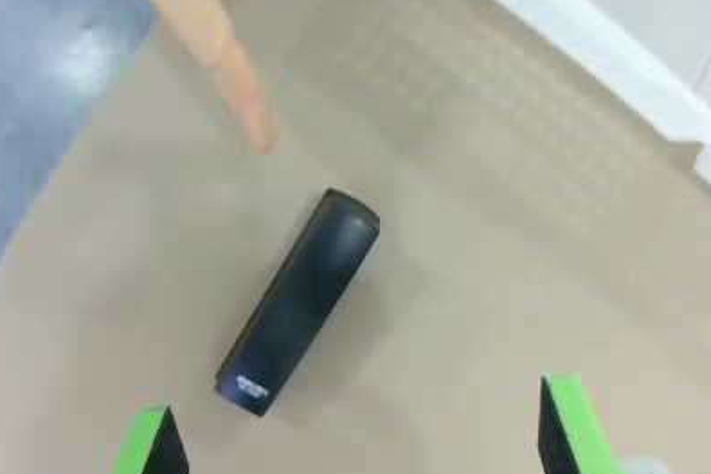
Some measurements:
depth to the stapler at pixel x=297, y=303: 30 centimeters
est. length of the stapler at pixel x=297, y=303: 11 centimeters
the stapler at pixel x=297, y=303 breadth: 3 centimeters
